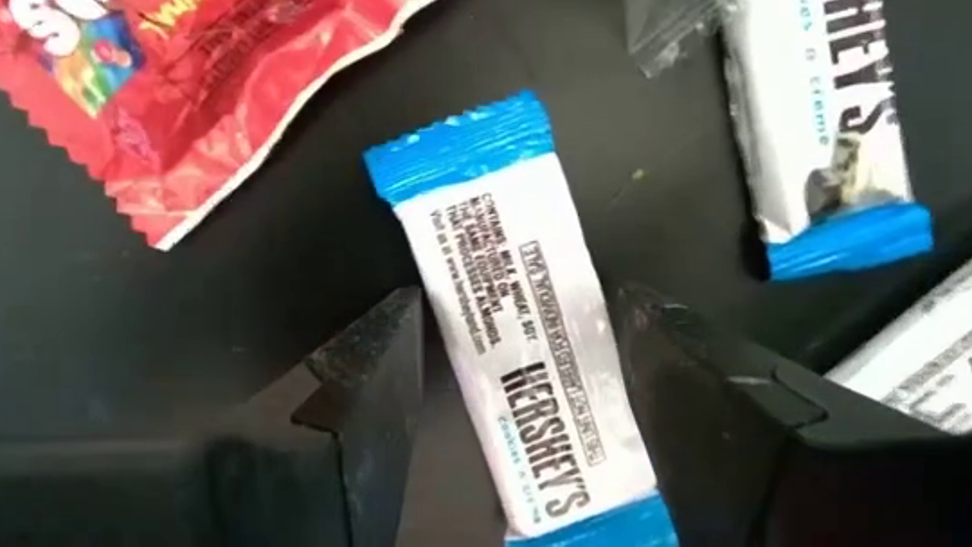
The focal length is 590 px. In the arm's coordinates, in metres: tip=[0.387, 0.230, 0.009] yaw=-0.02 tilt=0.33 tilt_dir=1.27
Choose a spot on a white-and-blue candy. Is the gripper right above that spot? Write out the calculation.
White-and-blue candy: pixel (508, 285)
Where the gripper would land: (517, 319)
Offset right in the picture ≈ -0.003 m
Offset up in the picture ≈ 0.007 m
Picture right, in the arm's axes = (cos(yaw), sin(yaw)) = (cos(-0.02), sin(-0.02)) = (1.000, -0.020)
Picture up, in the arm's axes = (-sin(yaw), cos(yaw)) = (0.020, 1.000)
Move = offset right · picture right + offset up · picture up = -0.003 · (1.000, -0.020) + 0.007 · (0.020, 1.000) = (-0.003, 0.007) m
New position = tip + move = (0.387, 0.230) + (-0.003, 0.007) = (0.384, 0.237) m
Length of the move = √((-0.003)² + 0.007²) = 0.008 m
Lined up (within 0.02 m)? 0.008 < 0.02, so yes
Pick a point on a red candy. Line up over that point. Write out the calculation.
Red candy: pixel (159, 26)
Where the gripper would land: (517, 319)
Offset right in the picture ≈ -0.060 m
Offset up in the picture ≈ 0.050 m
Picture right, in the arm's axes = (cos(yaw), sin(yaw)) = (cos(-0.02), sin(-0.02)) = (1.000, -0.020)
Picture up, in the arm's axes = (-sin(yaw), cos(yaw)) = (0.020, 1.000)
Move = offset right · picture right + offset up · picture up = -0.060 · (1.000, -0.020) + 0.050 · (0.020, 1.000) = (-0.059, 0.051) m
New position = tip + move = (0.387, 0.230) + (-0.059, 0.051) = (0.328, 0.281) m
Length of the move = √((-0.059)² + 0.051²) = 0.078 m
Lined up already (within 0.02 m)? 0.078 ≥ 0.02, so no
